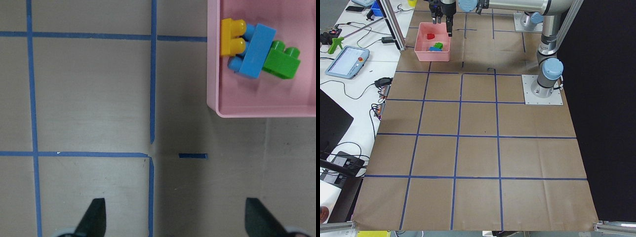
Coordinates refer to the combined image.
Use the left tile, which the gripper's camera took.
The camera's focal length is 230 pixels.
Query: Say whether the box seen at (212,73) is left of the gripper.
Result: no
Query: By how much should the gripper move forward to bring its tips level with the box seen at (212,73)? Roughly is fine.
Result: 26 cm
